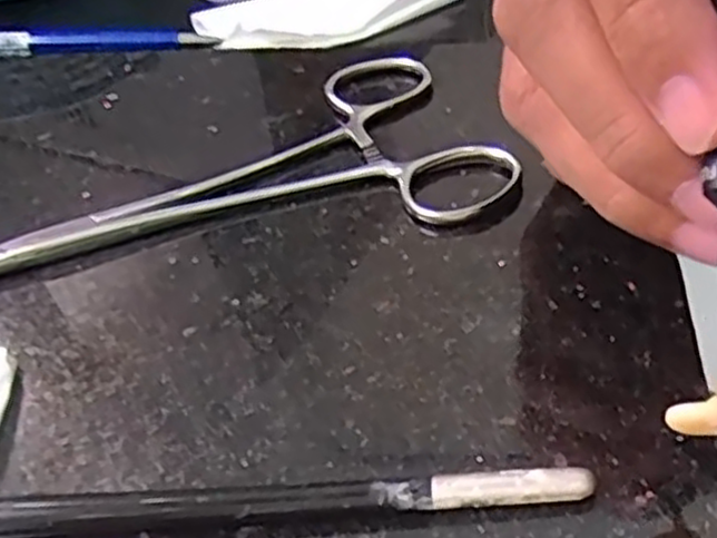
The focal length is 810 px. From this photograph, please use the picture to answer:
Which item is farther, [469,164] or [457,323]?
[469,164]

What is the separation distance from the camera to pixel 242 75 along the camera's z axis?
10.37 inches

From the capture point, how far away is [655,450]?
0.14 metres

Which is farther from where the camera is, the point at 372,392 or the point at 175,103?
the point at 175,103

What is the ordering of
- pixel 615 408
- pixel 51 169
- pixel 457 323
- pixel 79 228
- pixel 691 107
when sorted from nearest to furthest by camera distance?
pixel 691 107 → pixel 615 408 → pixel 457 323 → pixel 79 228 → pixel 51 169

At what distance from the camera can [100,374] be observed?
181mm

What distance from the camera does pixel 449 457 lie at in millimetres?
150

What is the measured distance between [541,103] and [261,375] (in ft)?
0.26

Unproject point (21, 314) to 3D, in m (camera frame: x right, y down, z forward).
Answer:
(-0.072, 0.011, 0.198)

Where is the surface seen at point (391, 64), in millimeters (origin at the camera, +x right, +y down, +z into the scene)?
(11, -61, 250)

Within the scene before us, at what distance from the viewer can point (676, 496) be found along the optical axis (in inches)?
5.29

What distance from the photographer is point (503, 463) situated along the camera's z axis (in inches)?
5.78

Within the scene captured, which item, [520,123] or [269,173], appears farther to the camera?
[269,173]

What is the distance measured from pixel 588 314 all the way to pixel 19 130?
6.88 inches

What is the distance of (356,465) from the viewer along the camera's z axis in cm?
15.2

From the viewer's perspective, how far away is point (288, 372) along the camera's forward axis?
172mm

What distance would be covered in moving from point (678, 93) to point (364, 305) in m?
0.09

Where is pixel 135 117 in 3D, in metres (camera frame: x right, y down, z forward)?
(-0.061, -0.042, 0.251)

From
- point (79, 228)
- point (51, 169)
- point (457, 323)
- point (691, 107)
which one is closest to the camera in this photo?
point (691, 107)

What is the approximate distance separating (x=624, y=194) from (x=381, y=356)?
61 mm

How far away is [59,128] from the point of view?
0.836 ft

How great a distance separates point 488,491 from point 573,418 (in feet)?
0.08
